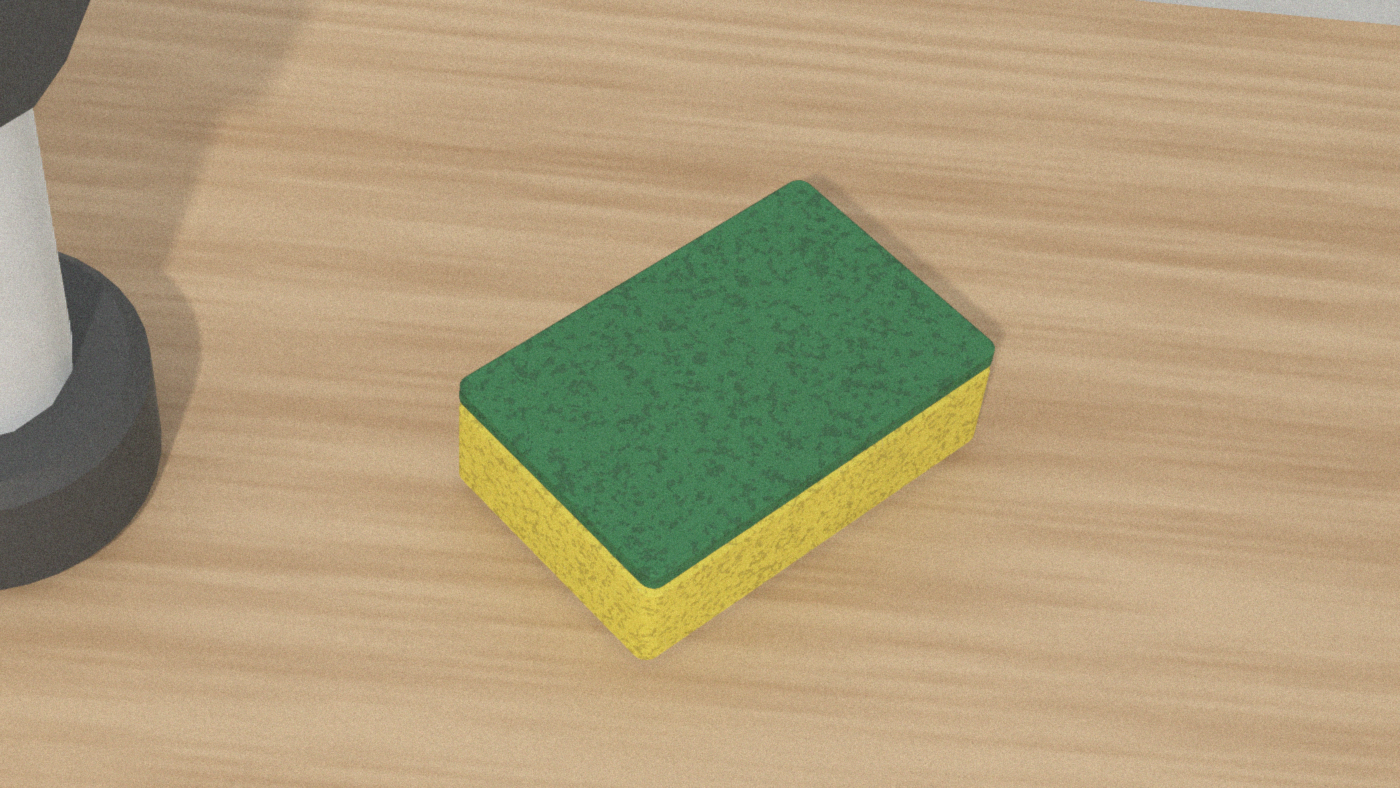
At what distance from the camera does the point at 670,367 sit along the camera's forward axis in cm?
56.8

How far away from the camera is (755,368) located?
0.57 m

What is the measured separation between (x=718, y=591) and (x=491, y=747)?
2.28 inches

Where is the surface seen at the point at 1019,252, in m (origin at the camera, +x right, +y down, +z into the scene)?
(0.077, -0.034, 0.642)

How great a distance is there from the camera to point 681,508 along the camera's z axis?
545 mm

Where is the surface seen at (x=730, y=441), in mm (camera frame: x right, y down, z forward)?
(6, 10, 557)

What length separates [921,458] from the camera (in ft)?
1.93

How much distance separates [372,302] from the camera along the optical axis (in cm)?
61.7

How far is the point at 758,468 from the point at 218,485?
0.397ft

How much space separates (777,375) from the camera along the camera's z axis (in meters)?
0.57

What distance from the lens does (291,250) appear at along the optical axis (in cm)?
62.5

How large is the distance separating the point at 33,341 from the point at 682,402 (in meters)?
0.13

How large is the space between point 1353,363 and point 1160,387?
1.91 inches

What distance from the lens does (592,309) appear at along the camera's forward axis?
57.7cm

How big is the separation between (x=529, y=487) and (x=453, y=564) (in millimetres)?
28

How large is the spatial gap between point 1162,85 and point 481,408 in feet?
0.73

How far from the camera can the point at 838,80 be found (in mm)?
675

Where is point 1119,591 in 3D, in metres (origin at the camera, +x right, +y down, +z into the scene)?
(0.092, 0.043, 0.581)
